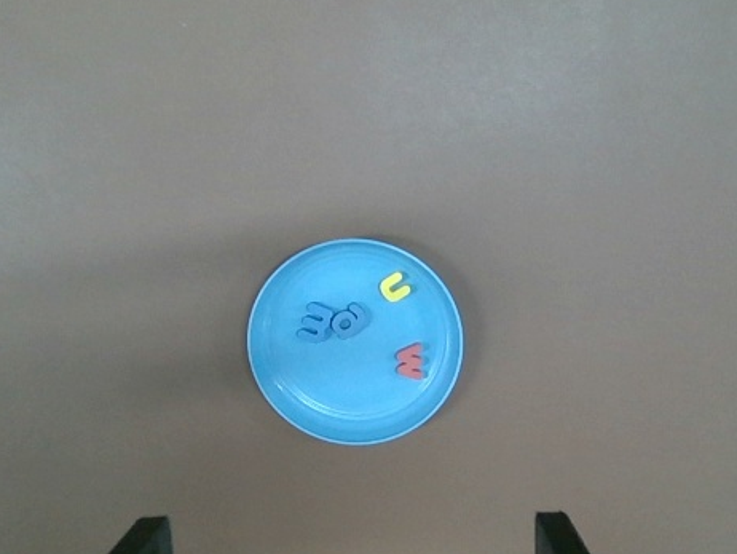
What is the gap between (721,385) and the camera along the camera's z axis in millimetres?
582

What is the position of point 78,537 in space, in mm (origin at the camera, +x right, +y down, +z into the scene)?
(-307, 276, 654)

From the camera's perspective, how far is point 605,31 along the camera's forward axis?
0.524 meters

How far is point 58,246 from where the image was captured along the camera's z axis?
589 mm

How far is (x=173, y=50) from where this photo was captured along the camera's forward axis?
548 mm

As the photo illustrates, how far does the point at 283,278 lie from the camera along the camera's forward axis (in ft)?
1.861

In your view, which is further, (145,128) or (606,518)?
(606,518)

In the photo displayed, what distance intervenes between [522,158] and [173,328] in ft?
1.192

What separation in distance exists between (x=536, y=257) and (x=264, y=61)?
0.300 m

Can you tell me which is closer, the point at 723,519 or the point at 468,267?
the point at 468,267

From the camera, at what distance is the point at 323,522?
0.636m

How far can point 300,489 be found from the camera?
0.629 m

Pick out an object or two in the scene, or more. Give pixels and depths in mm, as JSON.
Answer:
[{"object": "blue plate", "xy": [297, 383], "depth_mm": 598}]

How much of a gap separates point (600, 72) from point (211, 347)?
0.435 m

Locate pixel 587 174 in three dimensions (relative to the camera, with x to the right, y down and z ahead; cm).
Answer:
(19.7, -9.1, 54.9)

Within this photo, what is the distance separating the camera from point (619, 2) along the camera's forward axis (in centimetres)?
51.9

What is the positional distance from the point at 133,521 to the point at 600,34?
2.148 ft

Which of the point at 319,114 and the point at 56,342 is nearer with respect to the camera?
the point at 319,114
